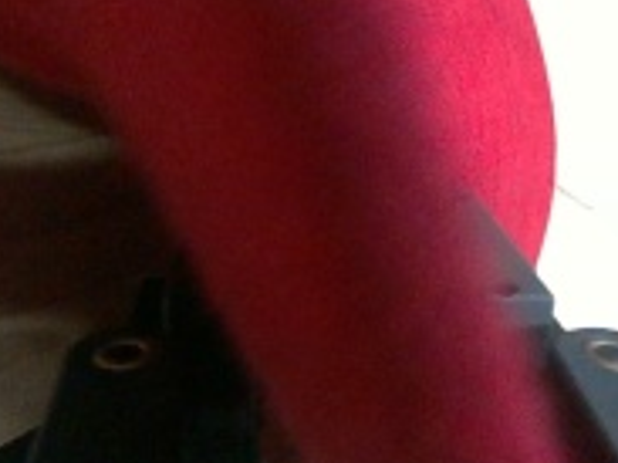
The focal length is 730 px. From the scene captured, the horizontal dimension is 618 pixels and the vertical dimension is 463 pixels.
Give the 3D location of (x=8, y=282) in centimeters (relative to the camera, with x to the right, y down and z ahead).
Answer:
(-4.3, 0.7, 10.2)

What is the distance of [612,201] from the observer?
8.14 inches

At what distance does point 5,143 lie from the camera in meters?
0.11

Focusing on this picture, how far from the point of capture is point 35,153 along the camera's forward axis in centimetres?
11.1

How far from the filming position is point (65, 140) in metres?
0.12

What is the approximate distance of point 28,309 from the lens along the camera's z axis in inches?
4.02

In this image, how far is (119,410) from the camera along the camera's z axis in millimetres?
67

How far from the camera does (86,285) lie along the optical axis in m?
0.11

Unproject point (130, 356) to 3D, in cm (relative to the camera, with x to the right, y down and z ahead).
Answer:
(-1.9, 1.3, 7.8)

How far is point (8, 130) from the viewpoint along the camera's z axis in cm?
10.9

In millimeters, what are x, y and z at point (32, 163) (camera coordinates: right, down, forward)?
(-43, -10, 110)

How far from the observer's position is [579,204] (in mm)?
197
